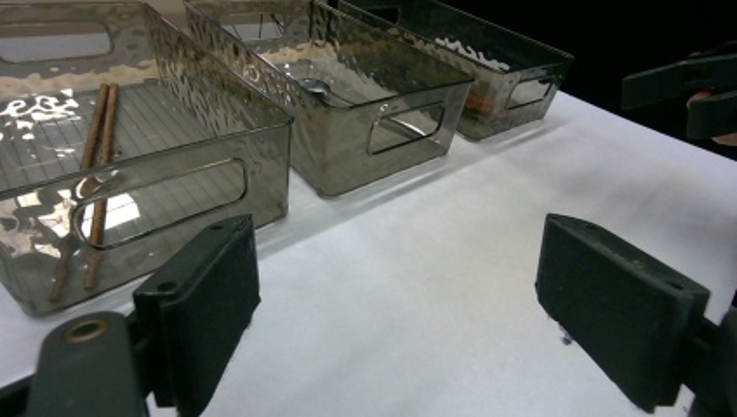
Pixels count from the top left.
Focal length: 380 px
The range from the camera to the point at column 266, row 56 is 47 centimeters.
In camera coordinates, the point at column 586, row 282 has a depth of 8 centimeters.
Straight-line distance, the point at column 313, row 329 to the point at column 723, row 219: 40 centimeters.
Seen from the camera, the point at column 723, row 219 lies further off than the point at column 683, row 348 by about 29 centimeters.
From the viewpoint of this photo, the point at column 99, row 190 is 17 centimeters away.
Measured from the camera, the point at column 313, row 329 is 20 centimeters away.
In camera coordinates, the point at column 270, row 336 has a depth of 20 centimeters.
